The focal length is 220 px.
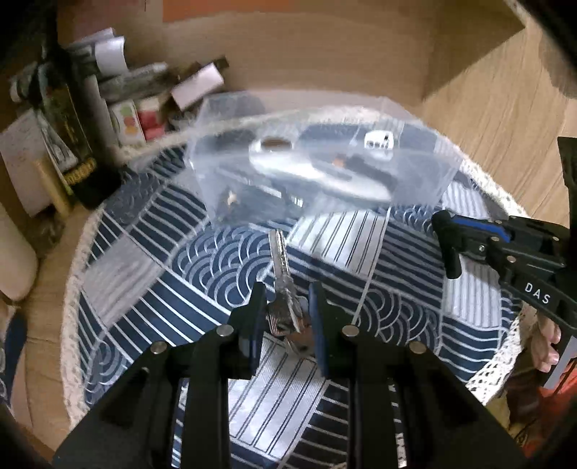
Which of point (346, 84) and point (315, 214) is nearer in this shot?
point (315, 214)

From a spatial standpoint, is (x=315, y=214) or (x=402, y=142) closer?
(x=315, y=214)

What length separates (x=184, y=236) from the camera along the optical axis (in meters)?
0.17

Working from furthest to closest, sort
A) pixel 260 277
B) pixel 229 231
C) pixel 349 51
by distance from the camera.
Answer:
pixel 349 51 → pixel 229 231 → pixel 260 277

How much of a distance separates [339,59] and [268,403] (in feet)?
1.54

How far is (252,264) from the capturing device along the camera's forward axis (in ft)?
0.54

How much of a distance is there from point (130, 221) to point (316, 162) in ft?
0.62

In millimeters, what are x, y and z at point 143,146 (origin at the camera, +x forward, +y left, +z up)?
(236, 195, 117)

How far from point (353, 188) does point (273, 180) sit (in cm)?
7.0

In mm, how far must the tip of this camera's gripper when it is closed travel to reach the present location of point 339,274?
52

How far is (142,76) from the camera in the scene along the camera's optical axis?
0.17 metres

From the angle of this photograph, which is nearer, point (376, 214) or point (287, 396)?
point (287, 396)

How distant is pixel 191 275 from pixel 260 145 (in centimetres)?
13.6

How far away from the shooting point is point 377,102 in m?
0.27

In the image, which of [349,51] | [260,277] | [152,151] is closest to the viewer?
[260,277]

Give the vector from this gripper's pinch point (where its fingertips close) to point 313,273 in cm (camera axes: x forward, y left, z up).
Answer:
(3.3, -1.9, 0.5)

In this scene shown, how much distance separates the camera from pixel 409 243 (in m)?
0.18

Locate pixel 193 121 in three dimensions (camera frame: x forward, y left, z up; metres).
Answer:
(0.249, 0.127, 0.150)

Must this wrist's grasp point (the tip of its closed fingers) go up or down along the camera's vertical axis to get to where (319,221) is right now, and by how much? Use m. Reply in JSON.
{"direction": "up", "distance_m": 0.045}

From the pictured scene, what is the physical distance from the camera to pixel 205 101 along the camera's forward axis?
0.677ft

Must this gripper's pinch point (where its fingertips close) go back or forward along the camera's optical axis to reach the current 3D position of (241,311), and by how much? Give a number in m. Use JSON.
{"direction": "back", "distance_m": 0.038}

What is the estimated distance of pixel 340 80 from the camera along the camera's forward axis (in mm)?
335

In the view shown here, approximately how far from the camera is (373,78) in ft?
1.10

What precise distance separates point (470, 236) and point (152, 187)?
0.992 ft

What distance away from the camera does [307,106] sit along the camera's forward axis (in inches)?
10.77

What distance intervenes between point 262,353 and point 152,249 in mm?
125

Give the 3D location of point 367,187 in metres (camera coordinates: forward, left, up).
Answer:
(0.183, -0.070, 0.040)
